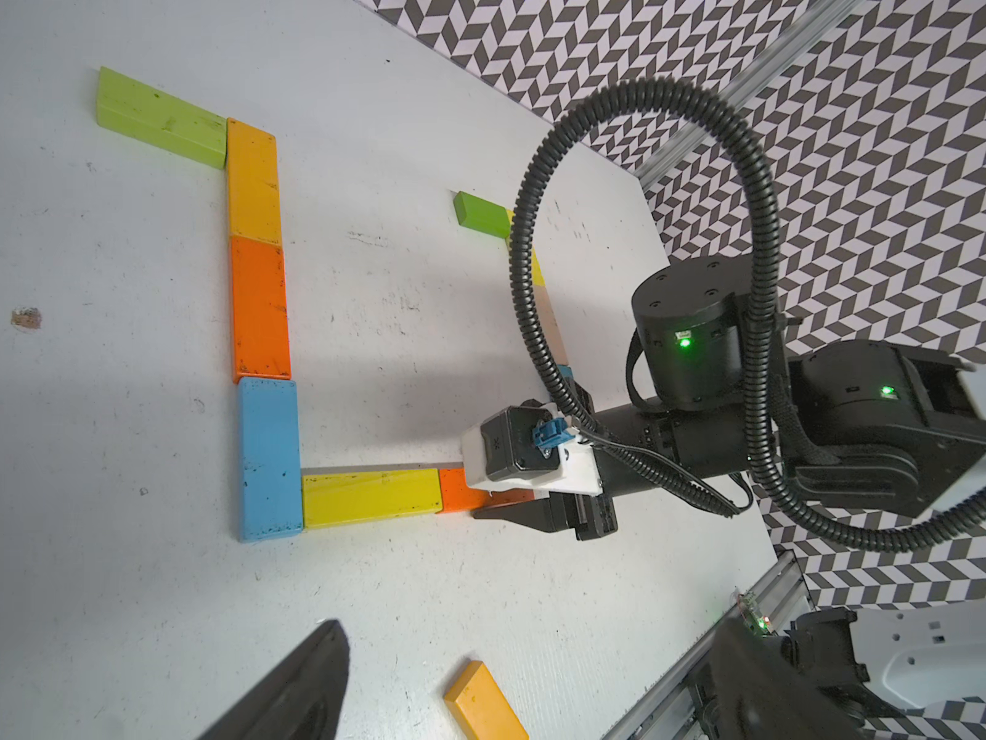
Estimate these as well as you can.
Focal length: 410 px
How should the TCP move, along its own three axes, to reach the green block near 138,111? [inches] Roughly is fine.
9 in left, 5 in up, 9 in forward
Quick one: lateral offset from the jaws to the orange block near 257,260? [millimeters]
161 mm left
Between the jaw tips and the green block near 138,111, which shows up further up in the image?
the green block near 138,111
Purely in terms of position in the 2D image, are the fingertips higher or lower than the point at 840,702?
higher
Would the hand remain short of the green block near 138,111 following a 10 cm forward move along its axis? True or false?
true
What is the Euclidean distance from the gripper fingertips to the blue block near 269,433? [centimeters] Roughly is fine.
about 20 cm
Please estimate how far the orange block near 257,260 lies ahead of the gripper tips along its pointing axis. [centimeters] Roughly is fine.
about 21 cm
